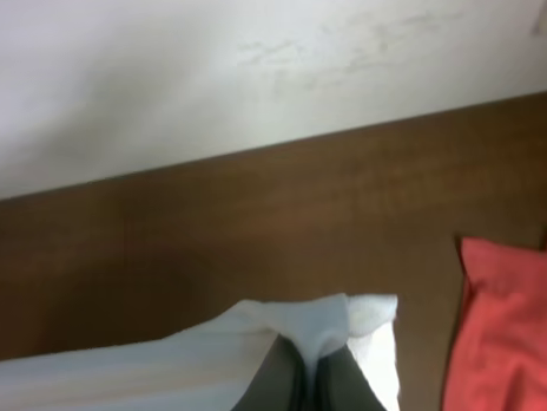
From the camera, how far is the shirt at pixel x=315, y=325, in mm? Roughly 89 mm from the viewpoint.
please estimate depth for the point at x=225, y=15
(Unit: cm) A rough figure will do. About 40 cm from the camera.
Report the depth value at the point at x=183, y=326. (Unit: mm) That's 550 mm.
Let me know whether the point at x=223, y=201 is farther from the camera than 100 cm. No.
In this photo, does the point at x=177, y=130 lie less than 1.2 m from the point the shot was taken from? Yes.
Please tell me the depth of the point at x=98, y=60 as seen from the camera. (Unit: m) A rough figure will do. That's 0.45 m.
